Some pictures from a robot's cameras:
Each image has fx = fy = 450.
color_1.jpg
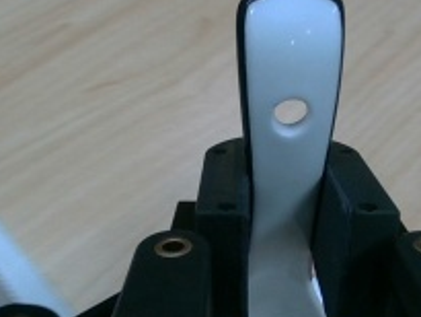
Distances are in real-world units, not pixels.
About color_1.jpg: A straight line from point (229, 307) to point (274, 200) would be 0.024 m long.
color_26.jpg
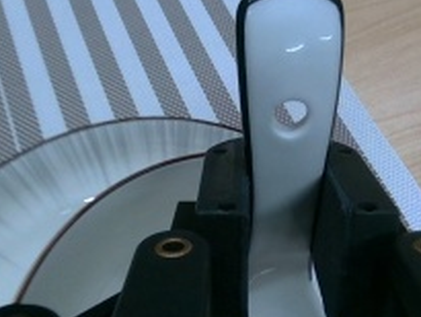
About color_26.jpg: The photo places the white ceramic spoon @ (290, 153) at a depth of 0.090 m.
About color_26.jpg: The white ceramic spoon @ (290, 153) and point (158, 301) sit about 0.042 m from each other.
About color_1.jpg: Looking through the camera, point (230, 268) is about 0.080 m away.
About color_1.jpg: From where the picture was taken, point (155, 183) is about 0.248 m away.
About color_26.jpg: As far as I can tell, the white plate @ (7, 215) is 0.176 m from the camera.
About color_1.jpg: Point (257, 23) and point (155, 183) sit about 0.178 m from each other.
